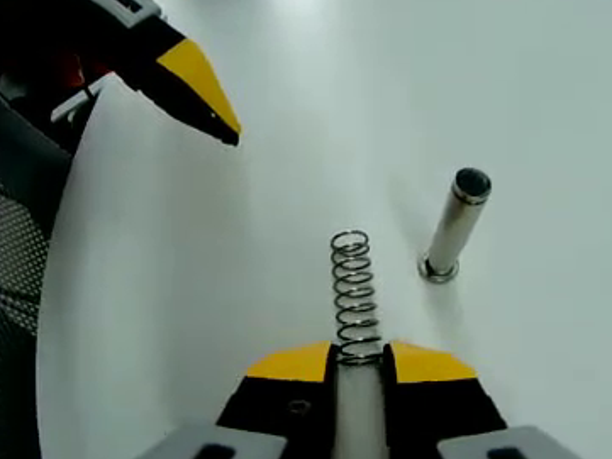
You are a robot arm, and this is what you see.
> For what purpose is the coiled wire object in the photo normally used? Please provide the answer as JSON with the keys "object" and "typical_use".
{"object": "coil spring", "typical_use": "storing mechanical energy and providing a restoring force when compressed or stretched"}
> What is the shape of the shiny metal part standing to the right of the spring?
It is a slender cylinder with an open top and a wider rim at its base.
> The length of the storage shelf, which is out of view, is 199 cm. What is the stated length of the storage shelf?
The stated length of the storage shelf is 199 cm.
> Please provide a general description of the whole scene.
The photo shows a pale work surface with a metal spring near the yellow-and-black jaws at the bottom edge. A shiny metal part stands to the right of the spring. Another yellow-and-black pointed tip extends in from the upper left, and a dark mesh material is visible at the left edge.
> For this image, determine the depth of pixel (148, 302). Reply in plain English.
Roughly 153 millimetres from the viewpoint.
